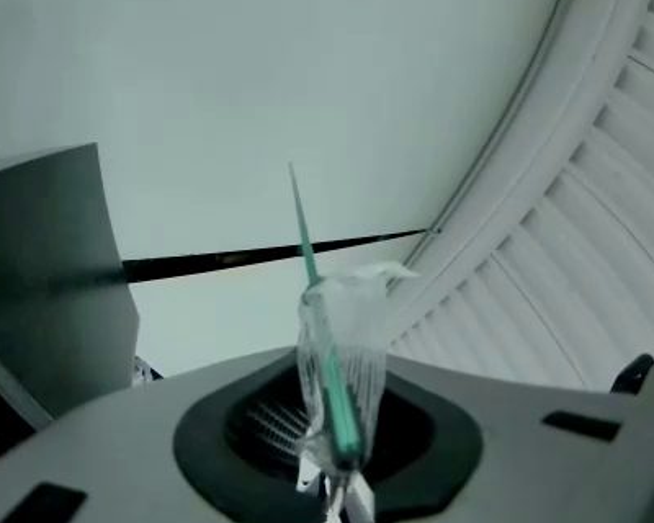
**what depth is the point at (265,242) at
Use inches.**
41.9 inches

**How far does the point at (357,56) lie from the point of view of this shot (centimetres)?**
55.4 centimetres

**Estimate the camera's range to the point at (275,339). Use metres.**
2.069 metres

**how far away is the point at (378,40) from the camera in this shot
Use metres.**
0.529 metres

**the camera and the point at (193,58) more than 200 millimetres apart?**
yes

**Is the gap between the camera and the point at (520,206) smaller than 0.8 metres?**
no

